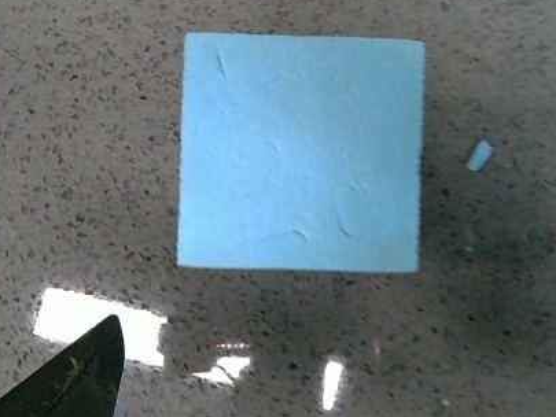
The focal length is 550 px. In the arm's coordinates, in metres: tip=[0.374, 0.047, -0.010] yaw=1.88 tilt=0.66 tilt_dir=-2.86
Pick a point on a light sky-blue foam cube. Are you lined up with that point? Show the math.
Light sky-blue foam cube: at (301, 126)
Spot straight below the gripper: (310, 307)
Gap right in the image ≈ -0.006 m
Gap up in the image ≈ 0.046 m
Image right, in the arm's axes = (cos(yaw), sin(yaw)) = (cos(1.88), sin(1.88)) = (-0.304, 0.953)
Image up, in the arm's axes = (-sin(yaw), cos(yaw)) = (-0.953, -0.304)
Move = gap right × image right + gap up × image up = -0.006 × (-0.304, 0.953) + 0.046 × (-0.953, -0.304) = (-0.042, -0.020) m
New position = tip + move = (0.374, 0.047) + (-0.042, -0.020) = (0.332, 0.027) m
Distance to move = √((-0.042)² + (-0.020)²) = 0.047 m
Lined up (within 0.02 m)? 0.047 ≥ 0.02, so no
